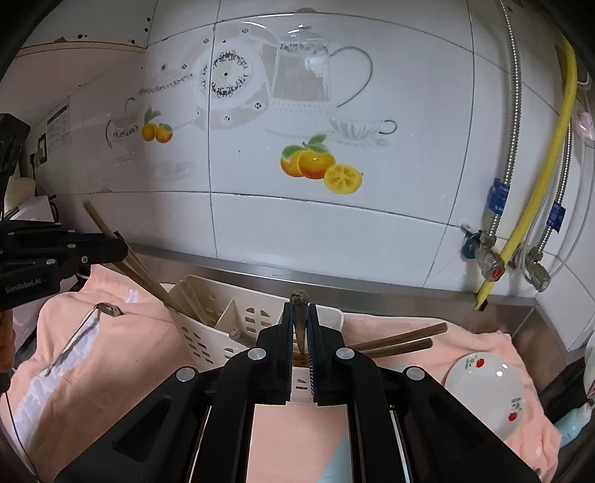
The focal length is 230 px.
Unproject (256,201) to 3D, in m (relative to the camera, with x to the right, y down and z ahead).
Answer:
(-0.052, -0.068, 0.293)

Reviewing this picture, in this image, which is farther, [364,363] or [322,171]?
[322,171]

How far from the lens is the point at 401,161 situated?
23.5 centimetres

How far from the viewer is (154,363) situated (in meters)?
0.283

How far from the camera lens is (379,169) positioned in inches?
9.68

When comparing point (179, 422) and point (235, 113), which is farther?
point (235, 113)

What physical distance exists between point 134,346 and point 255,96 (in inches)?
16.66

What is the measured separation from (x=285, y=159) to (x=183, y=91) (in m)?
0.177

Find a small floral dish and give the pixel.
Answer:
(483,386)

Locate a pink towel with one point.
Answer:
(111, 356)

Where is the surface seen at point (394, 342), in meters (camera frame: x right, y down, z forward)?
(0.079, 0.071, 0.162)

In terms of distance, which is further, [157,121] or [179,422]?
[157,121]

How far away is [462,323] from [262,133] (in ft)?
1.405

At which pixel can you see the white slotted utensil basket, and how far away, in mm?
[208,330], 207 mm

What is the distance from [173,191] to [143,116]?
13.7 cm

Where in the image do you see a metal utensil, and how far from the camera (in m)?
[109,309], 0.320 m

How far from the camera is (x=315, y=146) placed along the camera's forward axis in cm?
24.5

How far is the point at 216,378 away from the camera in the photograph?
7.1 cm

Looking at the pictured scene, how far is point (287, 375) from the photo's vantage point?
2.77 inches

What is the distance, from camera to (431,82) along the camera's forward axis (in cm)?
17.4

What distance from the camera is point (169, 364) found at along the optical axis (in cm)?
28.9
